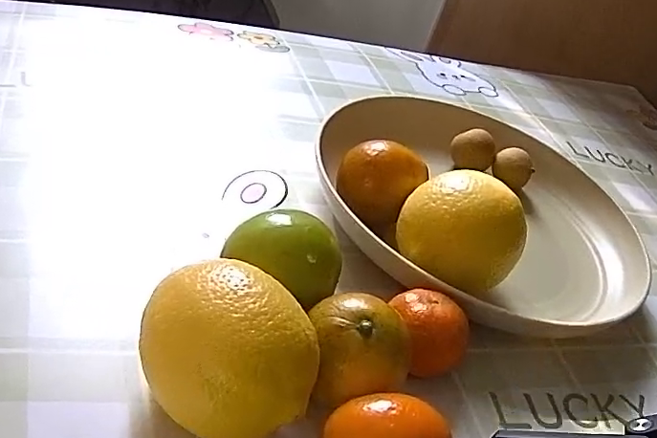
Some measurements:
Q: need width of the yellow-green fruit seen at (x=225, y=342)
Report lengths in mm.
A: 53
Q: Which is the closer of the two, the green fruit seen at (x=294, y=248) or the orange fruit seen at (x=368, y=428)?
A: orange fruit
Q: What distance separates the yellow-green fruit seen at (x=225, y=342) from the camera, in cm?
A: 20.9
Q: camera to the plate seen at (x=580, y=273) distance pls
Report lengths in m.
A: 0.374
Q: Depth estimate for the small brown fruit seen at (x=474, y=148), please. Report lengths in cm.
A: 40.9
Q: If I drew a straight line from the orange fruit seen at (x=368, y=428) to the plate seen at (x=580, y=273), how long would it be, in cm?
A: 20.8
